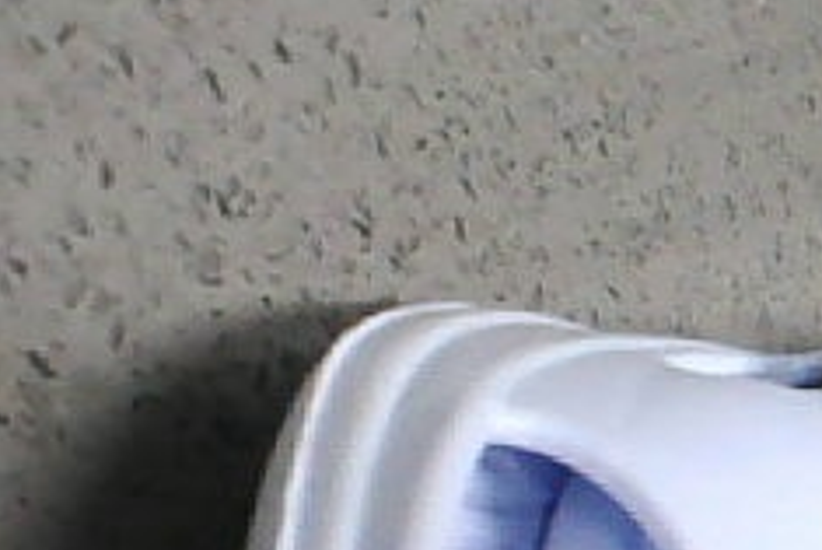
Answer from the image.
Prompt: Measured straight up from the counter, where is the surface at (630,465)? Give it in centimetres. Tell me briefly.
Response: The surface at (630,465) is 4.3 cm above the counter.

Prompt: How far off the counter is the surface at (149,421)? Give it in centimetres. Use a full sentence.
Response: Measured up from the counter, the surface at (149,421) is at 0.0 cm.

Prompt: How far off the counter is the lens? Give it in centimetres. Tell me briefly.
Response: The camera is 12.0 cm above the counter.

